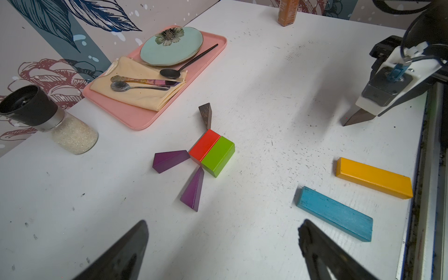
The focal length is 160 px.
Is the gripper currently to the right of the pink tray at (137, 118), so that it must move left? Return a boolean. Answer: True
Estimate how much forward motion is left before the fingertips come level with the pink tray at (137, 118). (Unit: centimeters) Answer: 29.0cm.
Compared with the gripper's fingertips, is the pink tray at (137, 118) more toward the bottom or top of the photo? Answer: Top.
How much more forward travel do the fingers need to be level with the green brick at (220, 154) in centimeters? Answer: 16.8cm.
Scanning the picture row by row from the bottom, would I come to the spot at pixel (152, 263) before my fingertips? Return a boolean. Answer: True.
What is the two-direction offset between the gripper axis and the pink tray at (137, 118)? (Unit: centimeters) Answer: Left: 20.2cm, down: 4.4cm.
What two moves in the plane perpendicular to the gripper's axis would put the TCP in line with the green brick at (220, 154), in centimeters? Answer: Left: 0.5cm, down: 6.0cm.
